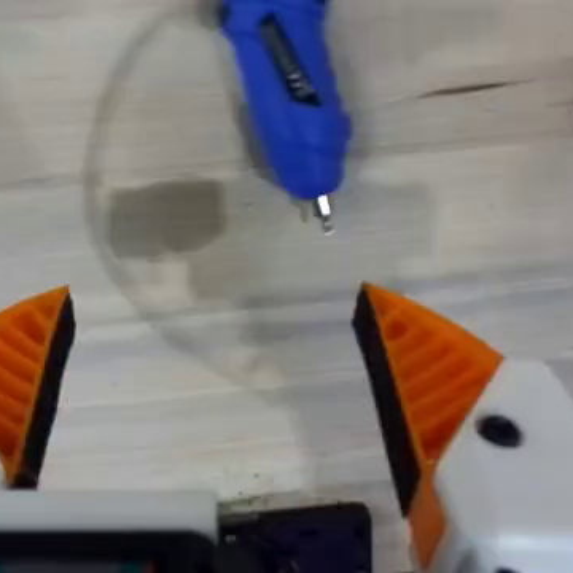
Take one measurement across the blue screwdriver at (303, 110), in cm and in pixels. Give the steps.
Actual span ≈ 4.5 cm
Endpoints: (253, 120), (341, 103)
Span in the image = sqrt((341 - 253)^2 + (120 - 103)^2) = 90 px
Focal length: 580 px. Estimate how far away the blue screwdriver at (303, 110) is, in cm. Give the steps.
Depth = focal length * actual span / span in the image = 580 * 4.5 / 90 = 29.0 cm
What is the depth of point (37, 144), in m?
0.336
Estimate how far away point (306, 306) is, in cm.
37.1
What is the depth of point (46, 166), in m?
0.340
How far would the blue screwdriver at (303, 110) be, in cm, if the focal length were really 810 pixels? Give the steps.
Depth = focal length * actual span / span in the image = 810 * 4.5 / 90 = 40.5 cm
